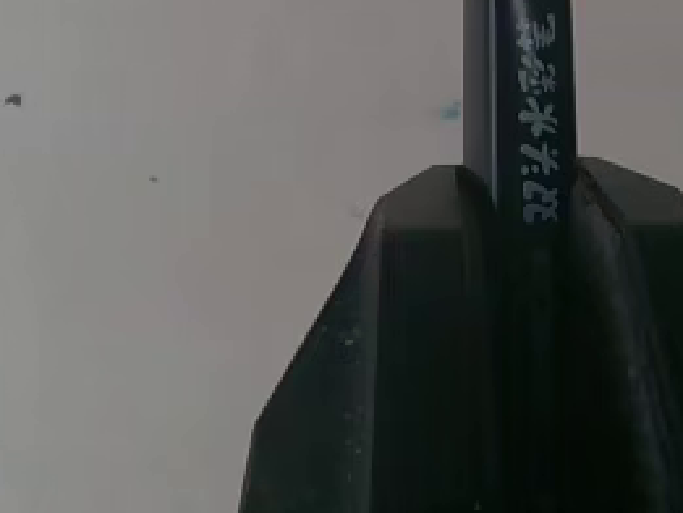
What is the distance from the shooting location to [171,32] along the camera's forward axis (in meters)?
0.179

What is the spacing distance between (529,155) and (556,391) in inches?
0.80

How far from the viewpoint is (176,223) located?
0.550ft

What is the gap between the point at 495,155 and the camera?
0.090 m

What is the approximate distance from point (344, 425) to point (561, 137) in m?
0.037

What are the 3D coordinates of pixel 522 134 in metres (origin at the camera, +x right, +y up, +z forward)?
(0.016, 0.011, 0.091)

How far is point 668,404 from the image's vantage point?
0.065 metres

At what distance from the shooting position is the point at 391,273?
73mm

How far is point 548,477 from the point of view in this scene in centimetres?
8.3

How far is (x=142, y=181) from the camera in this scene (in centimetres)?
17.2

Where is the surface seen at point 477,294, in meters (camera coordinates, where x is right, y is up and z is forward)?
(0.009, -0.003, 0.071)

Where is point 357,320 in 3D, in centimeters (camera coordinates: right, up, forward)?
(0.1, -0.4, 7.2)

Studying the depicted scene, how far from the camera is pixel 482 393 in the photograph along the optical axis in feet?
0.217

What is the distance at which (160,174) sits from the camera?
172mm

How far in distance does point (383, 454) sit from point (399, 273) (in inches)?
0.55
